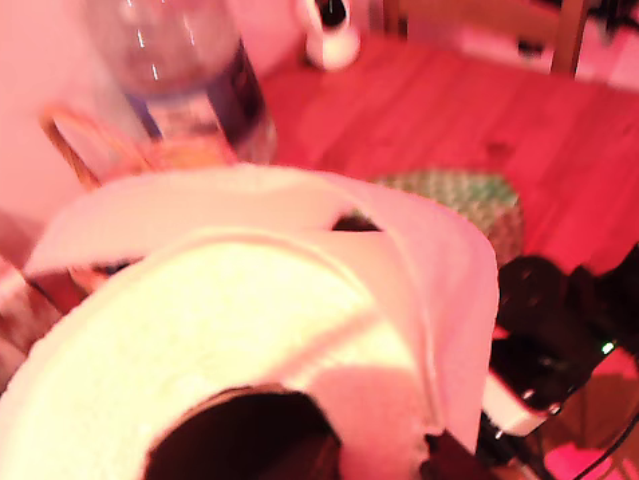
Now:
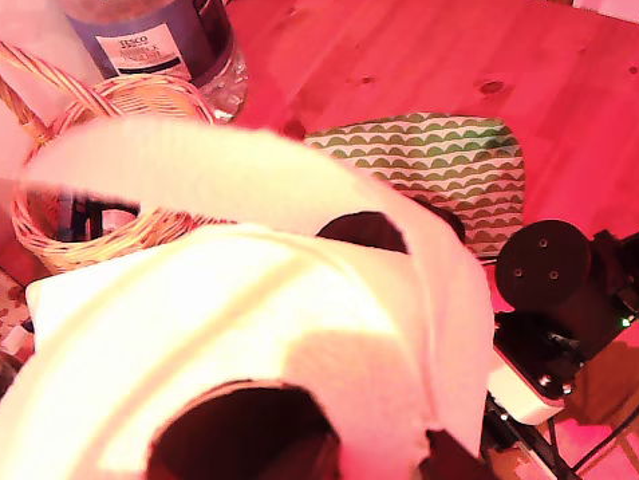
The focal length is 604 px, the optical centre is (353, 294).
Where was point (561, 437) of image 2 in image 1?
[556, 460]
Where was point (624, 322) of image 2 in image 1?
[605, 348]
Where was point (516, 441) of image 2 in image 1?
[510, 459]
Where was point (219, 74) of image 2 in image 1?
[252, 139]
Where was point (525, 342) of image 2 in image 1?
[515, 363]
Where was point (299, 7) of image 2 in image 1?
[325, 83]
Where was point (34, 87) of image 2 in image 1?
[92, 149]
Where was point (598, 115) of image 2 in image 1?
[593, 171]
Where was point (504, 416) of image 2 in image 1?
[498, 434]
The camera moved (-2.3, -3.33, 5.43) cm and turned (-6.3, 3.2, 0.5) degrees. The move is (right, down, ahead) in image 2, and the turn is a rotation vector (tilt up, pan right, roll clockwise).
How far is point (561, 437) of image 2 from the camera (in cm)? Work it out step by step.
Match in image 1: (556, 460)
Lens distortion: small
With the camera's turn undone = (556, 460) rotated by (6.3, -3.2, -0.5) degrees = (516, 387)
Shift in y = 387 - 437 = -50 px
Pixels from centre = 387 - 294 = 93 px
Depth = (focal length · move down - pixels from centre · move ahead) / shift = (604 · (-3.33) - 93 · 5.43) / (-50) = (-2011.32 - 504.99) / (-50) = -2516.31 / (-50) = 50.3 cm
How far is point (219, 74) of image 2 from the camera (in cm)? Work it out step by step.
Match in image 1: (252, 139)
Lens distortion: small
With the camera's turn undone = (252, 139) rotated by (6.3, -3.2, -0.5) degrees = (211, 65)
Shift in y = 65 - 74 = -9 px, too small to triangulate
Depth by eye ≈ 66.2 cm
